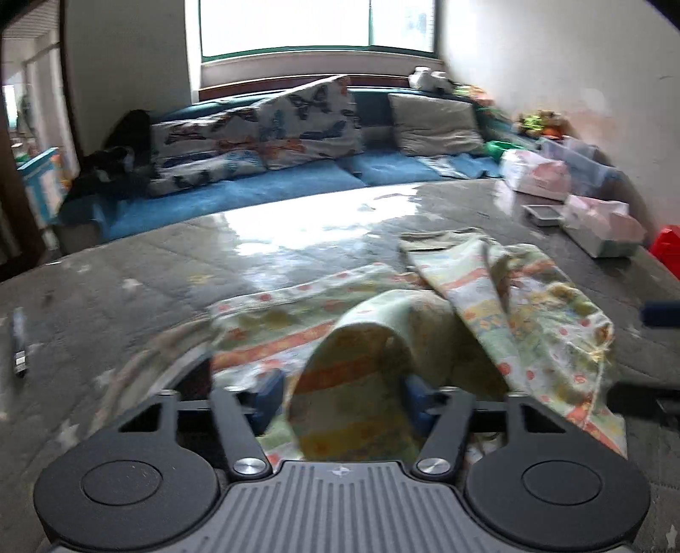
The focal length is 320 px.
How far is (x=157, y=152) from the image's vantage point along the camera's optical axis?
1.289 meters

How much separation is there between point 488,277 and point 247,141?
1550 millimetres

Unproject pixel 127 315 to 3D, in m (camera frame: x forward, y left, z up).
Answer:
(0.239, 0.196, -0.015)

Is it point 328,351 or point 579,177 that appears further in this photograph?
point 579,177

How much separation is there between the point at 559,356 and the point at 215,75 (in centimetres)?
248.5

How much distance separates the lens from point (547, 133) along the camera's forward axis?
140.2 cm

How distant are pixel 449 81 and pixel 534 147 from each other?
760 millimetres

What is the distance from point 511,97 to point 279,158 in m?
1.666

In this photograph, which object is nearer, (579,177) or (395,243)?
(395,243)

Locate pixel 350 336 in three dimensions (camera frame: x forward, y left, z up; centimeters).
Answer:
(14.7, -0.4, -1.7)

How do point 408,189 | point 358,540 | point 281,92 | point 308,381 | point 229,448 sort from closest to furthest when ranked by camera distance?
point 358,540, point 229,448, point 308,381, point 408,189, point 281,92

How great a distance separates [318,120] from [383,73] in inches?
45.15

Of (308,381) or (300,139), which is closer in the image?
(308,381)

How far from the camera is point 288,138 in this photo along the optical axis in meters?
1.474

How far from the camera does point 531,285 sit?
261mm

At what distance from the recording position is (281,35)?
178.0 centimetres

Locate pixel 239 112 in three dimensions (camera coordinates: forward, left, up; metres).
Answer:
(1.345, 0.529, 0.947)

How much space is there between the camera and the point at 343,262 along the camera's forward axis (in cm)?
29.4

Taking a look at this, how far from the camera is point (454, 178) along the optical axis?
4.502 ft

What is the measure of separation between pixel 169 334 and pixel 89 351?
0.276 feet

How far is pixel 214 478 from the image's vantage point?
5.3 cm

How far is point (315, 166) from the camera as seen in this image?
1.435m

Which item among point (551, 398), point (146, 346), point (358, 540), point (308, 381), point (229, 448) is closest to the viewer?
point (358, 540)
